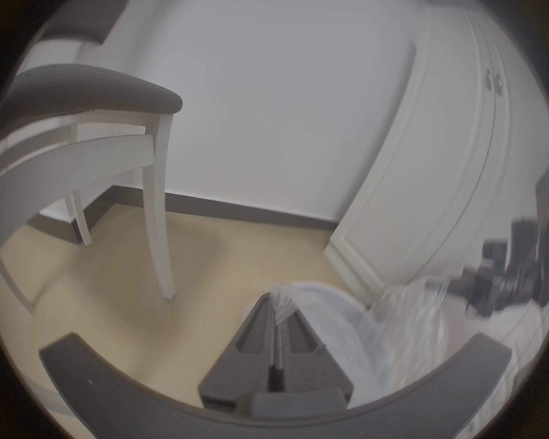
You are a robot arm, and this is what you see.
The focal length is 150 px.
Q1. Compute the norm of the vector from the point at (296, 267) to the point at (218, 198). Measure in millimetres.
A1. Around 461 millimetres.

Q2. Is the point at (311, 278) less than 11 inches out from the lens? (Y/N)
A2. N.

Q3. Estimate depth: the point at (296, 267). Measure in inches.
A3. Roughly 23.7 inches from the viewpoint.

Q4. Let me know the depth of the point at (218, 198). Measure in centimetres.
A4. The depth is 64.6 centimetres.

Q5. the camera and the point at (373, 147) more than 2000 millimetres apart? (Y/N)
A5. N.

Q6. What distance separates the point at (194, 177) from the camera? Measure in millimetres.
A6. Around 558 millimetres.

